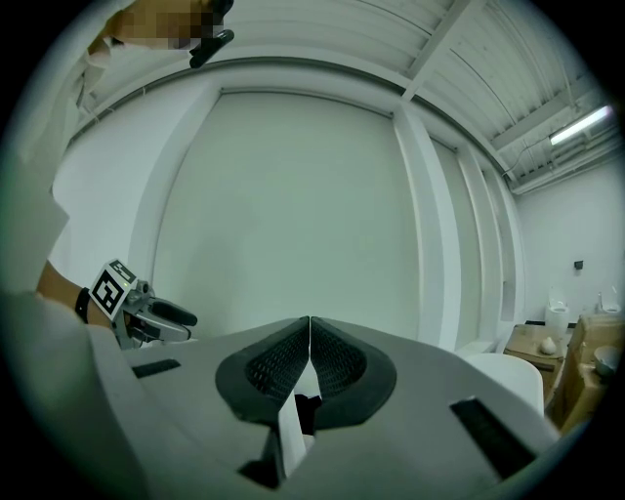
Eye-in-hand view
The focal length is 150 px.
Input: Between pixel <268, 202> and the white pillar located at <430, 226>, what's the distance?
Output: Approximately 95.6 cm
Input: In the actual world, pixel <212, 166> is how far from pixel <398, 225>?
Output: Approximately 116.9 cm
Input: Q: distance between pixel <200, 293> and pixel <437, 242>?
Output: Approximately 128.8 cm
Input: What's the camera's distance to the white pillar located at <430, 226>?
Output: Approximately 76.2 cm
